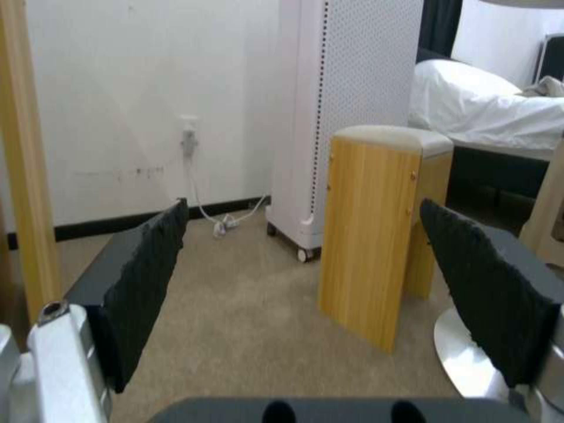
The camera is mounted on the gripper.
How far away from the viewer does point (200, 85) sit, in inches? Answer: 52
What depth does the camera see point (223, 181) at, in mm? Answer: 1492
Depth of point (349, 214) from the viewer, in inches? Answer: 30
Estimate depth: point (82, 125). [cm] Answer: 110
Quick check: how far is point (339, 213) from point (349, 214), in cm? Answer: 3
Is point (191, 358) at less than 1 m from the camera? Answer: yep
